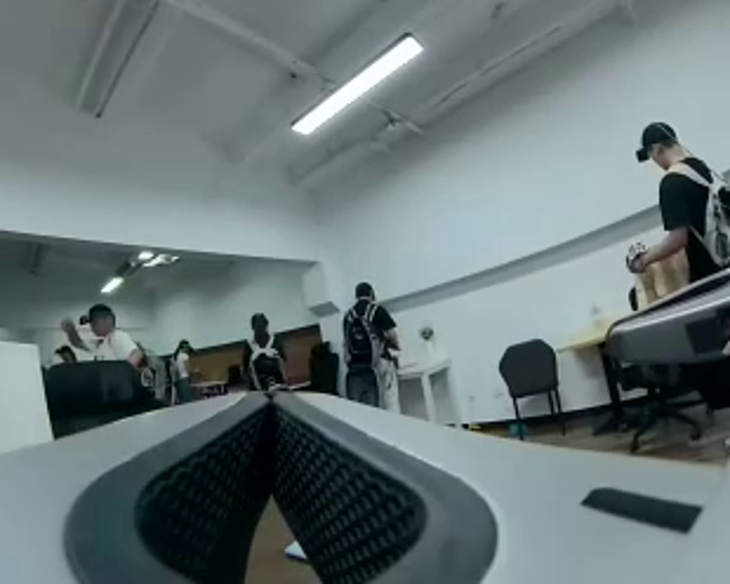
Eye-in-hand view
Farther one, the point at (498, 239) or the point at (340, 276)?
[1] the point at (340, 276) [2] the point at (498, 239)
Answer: 1
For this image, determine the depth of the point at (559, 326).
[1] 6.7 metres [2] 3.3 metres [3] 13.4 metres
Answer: 2
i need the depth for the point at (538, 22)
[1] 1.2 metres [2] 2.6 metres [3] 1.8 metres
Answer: 2
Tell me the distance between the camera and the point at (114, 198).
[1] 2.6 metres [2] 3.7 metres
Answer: 1
